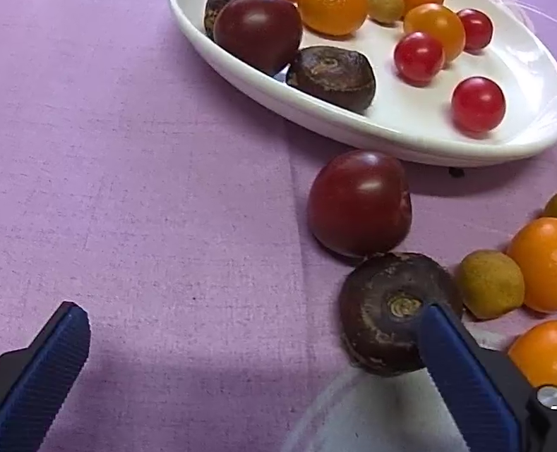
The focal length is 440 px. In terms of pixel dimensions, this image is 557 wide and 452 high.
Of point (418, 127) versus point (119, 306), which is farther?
point (418, 127)

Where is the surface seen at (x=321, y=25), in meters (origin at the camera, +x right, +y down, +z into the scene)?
(0.027, -0.118, 0.237)

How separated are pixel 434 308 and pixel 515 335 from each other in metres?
0.07

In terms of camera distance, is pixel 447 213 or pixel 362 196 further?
pixel 447 213

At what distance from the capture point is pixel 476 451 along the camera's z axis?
0.258ft

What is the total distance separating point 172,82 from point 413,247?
14.0 cm

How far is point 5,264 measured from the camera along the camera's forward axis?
0.14m

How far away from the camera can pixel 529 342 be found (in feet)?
0.41

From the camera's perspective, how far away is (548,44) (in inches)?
12.34

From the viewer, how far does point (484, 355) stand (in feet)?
0.29

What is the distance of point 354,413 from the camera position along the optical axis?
0.429 ft

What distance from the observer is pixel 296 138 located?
0.641ft

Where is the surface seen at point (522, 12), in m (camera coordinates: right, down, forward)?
(0.245, -0.204, 0.342)

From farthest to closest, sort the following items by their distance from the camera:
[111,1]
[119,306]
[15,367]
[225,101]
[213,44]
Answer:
[111,1]
[225,101]
[213,44]
[119,306]
[15,367]

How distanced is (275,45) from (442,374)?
149 mm

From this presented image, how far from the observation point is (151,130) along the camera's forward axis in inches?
7.29

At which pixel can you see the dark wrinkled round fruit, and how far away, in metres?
[390, 302], 0.136 metres

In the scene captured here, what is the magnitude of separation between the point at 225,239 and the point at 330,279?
0.04m
